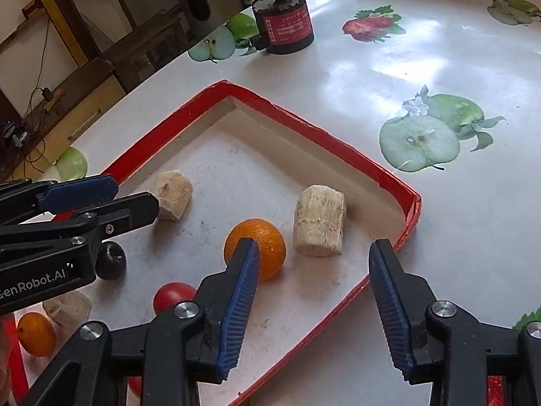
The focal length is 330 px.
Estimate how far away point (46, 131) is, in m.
1.255
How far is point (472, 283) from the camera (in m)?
0.159
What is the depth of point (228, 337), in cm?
7.5
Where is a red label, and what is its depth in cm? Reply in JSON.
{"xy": [286, 28], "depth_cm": 32.2}
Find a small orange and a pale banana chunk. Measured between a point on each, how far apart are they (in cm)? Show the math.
Small orange: at (263, 232), depth ~ 17.3 cm
Pale banana chunk: at (319, 212), depth ~ 17.7 cm
Difference across the image ~ 3.2 cm
Depth difference = 17.7 - 17.3 = 0.4 cm
Total distance = sqrt(difference across the image**2 + depth difference**2) = sqrt(3.2**2 + 0.4**2) = 3.2 cm
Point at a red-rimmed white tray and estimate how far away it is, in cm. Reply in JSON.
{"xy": [248, 157], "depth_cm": 25.0}
